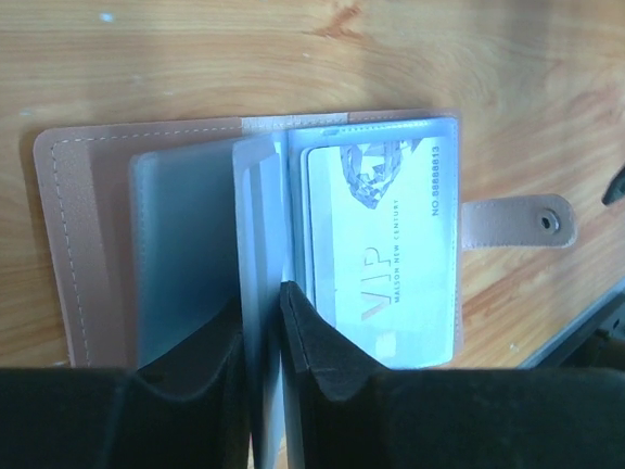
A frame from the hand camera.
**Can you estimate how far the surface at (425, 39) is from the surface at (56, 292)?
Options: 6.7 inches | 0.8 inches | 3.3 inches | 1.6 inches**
6.7 inches

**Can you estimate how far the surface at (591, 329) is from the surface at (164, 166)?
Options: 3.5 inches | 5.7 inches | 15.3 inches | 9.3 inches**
15.3 inches

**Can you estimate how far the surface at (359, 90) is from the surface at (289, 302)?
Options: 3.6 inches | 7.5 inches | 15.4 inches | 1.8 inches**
3.6 inches

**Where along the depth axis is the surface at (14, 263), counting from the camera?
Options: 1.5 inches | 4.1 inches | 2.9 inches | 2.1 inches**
4.1 inches

